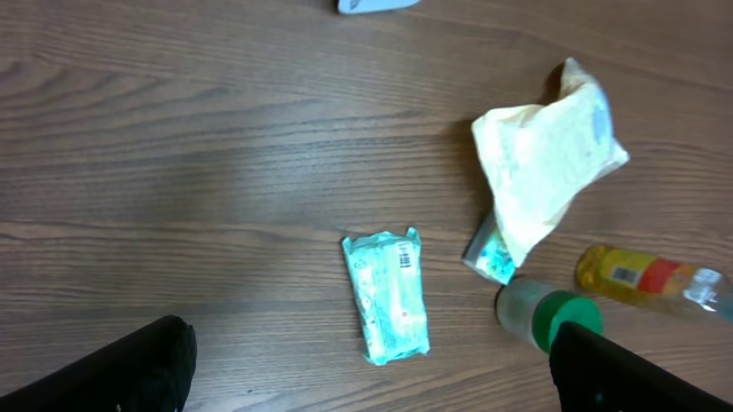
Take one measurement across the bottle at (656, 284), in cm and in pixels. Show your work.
True span ≈ 5.2 cm
Edge pixels: (651, 308), (662, 259)
Span in the image = √((662 − 651)² + (308 − 259)²) = 50 px
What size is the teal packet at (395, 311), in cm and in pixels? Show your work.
True span ≈ 12.4 cm
Edge pixels: (379, 234), (405, 357)
Span in the image = √((405 − 379)² + (357 − 234)²) = 126 px
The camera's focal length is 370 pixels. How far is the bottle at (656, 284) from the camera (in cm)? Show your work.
Distance from the camera = focal length × true span / span in the image = 370 × 5.2 / 50 = 38.5 cm
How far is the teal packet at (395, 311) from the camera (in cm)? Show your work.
Distance from the camera = focal length × true span / span in the image = 370 × 12.4 / 126 = 36.4 cm
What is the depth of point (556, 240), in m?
0.447
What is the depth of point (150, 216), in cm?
31.2
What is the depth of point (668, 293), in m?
0.362
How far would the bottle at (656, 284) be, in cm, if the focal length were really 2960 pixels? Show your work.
Distance from the camera = focal length × true span / span in the image = 2960 × 5.2 / 50 = 307.8 cm
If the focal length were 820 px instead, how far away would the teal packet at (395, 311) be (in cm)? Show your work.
Distance from the camera = focal length × true span / span in the image = 820 × 12.4 / 126 = 80.7 cm
